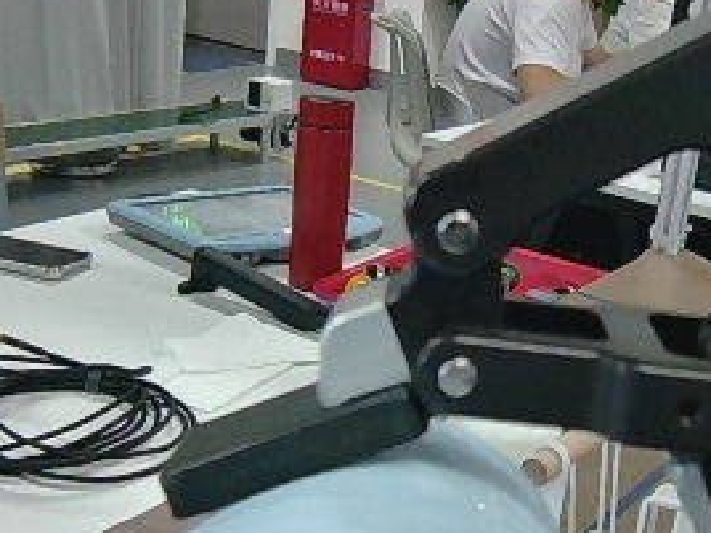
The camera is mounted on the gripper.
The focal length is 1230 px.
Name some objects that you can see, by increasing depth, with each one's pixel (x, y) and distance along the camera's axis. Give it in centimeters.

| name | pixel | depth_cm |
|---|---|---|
| red cylinder | [327, 125] | 136.6 |
| blue tray | [248, 224] | 152.5 |

